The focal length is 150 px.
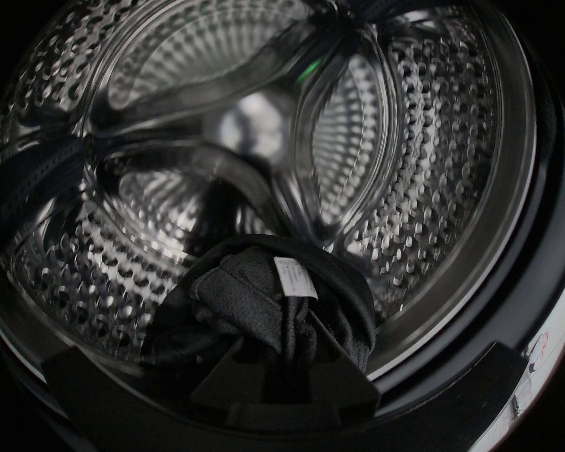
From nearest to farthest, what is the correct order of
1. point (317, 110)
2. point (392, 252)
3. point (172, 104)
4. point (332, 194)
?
1. point (172, 104)
2. point (317, 110)
3. point (392, 252)
4. point (332, 194)

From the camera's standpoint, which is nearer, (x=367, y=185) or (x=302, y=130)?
(x=302, y=130)

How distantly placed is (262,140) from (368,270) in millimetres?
257

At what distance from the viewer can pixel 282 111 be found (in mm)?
152

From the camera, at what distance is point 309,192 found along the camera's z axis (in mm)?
225

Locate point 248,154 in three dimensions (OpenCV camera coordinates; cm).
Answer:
(-4.0, -8.6, 17.0)

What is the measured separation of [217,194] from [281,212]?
0.095 m

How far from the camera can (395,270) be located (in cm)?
19.4

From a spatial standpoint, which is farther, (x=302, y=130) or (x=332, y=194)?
(x=332, y=194)

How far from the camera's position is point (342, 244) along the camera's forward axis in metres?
0.295

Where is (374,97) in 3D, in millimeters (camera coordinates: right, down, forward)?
(157, -219, 187)

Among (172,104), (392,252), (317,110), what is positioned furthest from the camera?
(392,252)

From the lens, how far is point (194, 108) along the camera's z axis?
128 millimetres

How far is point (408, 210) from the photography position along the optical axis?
0.197 m

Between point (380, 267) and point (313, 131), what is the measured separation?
0.230m

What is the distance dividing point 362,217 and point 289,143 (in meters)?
0.195

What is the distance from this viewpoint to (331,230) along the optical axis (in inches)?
11.20

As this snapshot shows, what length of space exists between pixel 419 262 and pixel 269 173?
0.789 feet

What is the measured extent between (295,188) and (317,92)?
13.2cm

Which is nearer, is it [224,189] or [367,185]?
[224,189]

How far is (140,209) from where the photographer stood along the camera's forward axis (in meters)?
0.169

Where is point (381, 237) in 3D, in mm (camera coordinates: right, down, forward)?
(169, 21, 233)

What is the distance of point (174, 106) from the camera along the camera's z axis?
0.120 m
